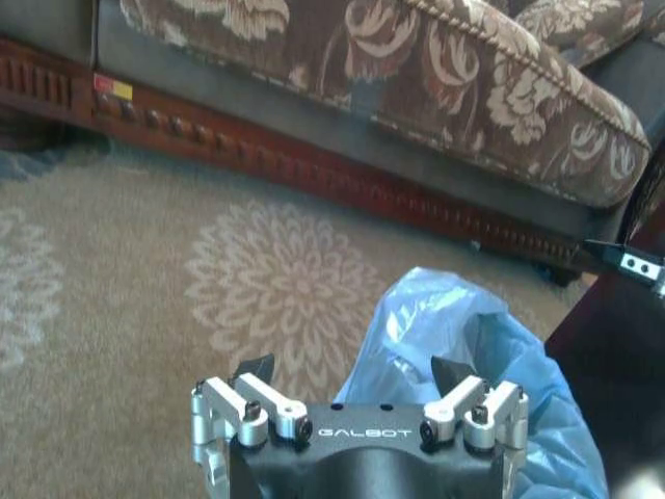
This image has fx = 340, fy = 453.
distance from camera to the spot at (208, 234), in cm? 67.6 cm
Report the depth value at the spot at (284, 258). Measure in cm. 72.5 cm
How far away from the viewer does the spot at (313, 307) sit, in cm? 67.2 cm
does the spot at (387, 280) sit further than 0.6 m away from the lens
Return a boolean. true
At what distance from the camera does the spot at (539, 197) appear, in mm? 970 mm
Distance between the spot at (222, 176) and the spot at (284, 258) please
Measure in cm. 23.8 cm
